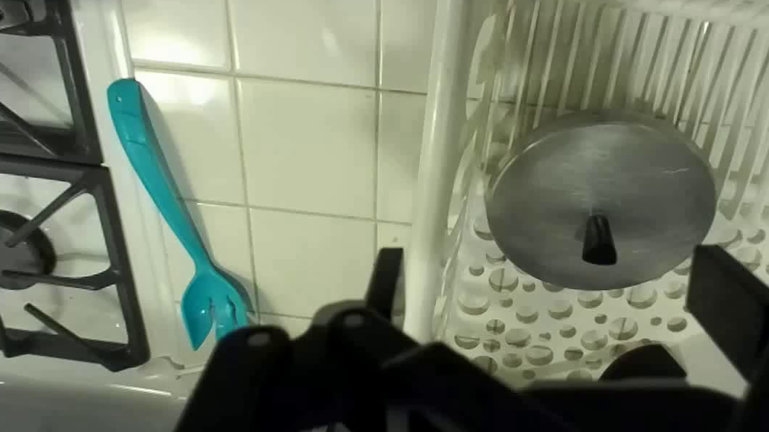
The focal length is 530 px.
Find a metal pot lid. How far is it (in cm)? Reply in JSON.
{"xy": [603, 182], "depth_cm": 35.9}
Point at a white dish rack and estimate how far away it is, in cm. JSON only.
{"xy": [439, 153], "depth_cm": 30.4}
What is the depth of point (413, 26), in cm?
38.2
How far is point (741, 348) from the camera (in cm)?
13.3
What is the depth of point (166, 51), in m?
0.408
